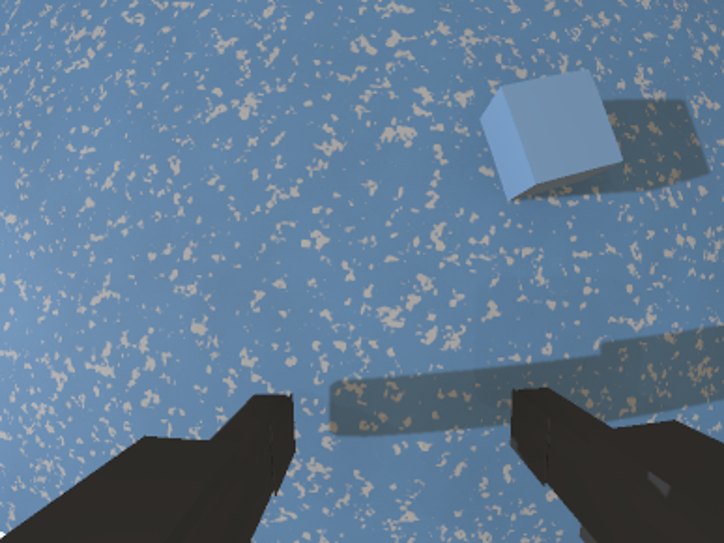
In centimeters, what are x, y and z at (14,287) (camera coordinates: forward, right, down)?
(17.6, -15.1, 0.6)

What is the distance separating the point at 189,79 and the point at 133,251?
0.231 ft

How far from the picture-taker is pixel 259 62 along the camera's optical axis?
0.174m

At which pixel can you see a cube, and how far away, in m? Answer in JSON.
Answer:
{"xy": [549, 133], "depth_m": 0.138}

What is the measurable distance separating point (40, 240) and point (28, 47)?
9.5cm

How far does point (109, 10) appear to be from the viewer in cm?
17.7

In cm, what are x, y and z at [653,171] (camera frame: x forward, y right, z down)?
(16.9, 11.6, -4.1)

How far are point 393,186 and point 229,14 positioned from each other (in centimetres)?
9.9

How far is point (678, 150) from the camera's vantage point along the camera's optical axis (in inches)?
6.64

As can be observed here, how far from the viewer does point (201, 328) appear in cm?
17.3

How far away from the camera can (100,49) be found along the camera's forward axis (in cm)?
17.7

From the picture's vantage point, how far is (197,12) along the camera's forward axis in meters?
0.176

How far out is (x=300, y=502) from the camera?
170 mm

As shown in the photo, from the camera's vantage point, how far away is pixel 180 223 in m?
0.174
